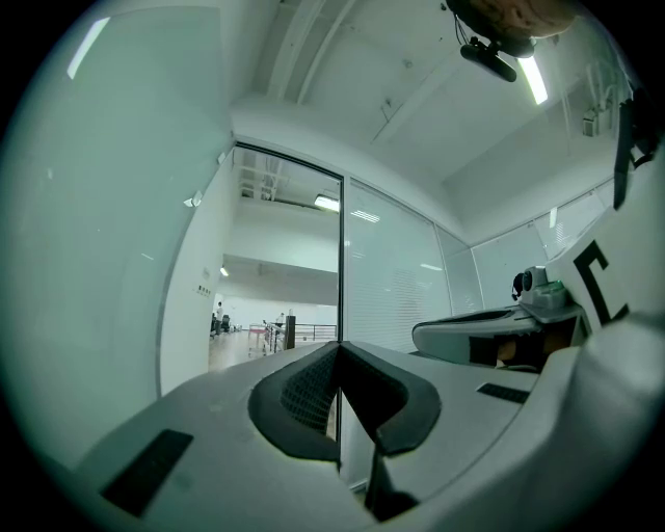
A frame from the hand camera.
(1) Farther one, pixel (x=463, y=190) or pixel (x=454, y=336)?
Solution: Pixel (x=463, y=190).
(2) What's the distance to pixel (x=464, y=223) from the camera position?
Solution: 2.45 m.
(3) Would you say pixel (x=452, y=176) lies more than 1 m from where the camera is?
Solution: Yes.
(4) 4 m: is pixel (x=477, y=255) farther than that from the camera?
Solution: No.
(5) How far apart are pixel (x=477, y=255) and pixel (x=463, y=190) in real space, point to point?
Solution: 1.37 m.
